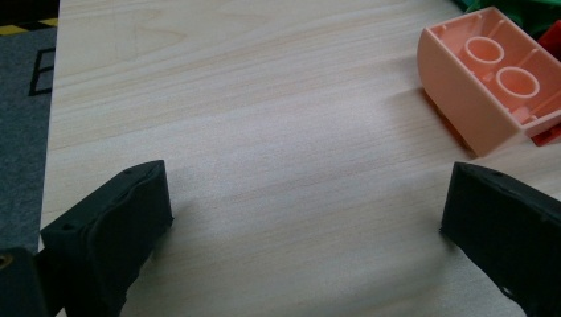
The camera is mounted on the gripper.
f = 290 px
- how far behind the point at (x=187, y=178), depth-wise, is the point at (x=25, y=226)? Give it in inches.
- From the camera, the point at (x=25, y=226) is more distant than the point at (x=187, y=178) by 23.1 inches.
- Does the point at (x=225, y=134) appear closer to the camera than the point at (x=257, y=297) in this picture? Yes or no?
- no
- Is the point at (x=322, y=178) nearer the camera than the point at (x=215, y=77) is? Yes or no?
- yes
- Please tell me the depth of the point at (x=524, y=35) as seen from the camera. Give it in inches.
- The depth of the point at (x=524, y=35) is 3.9 inches.
